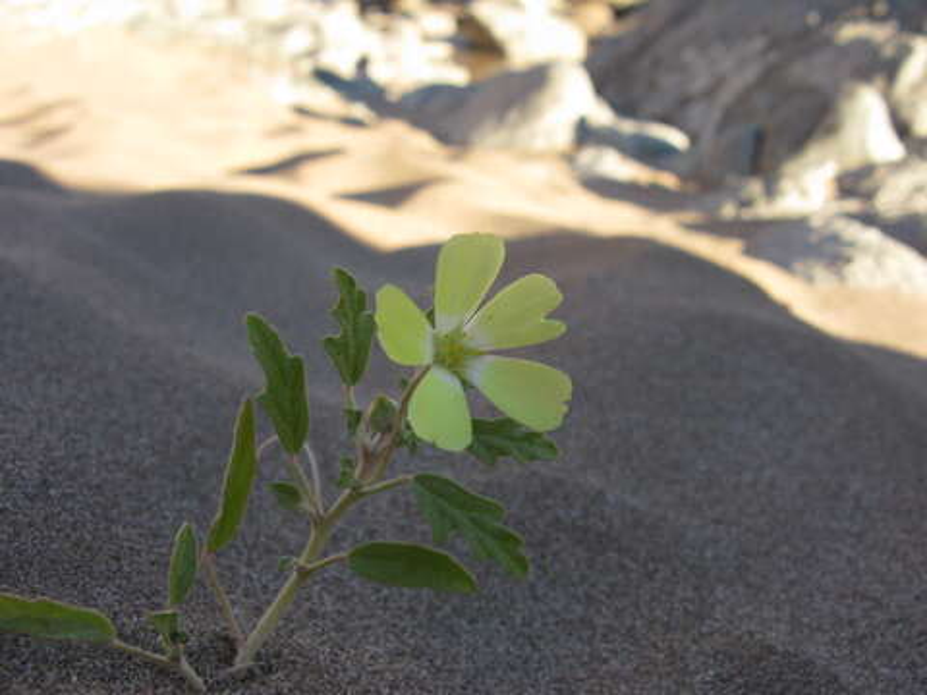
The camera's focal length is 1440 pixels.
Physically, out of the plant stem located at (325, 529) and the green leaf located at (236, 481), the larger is the plant stem.
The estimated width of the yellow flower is 3.6 cm.
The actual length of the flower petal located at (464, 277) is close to 2.0 cm.
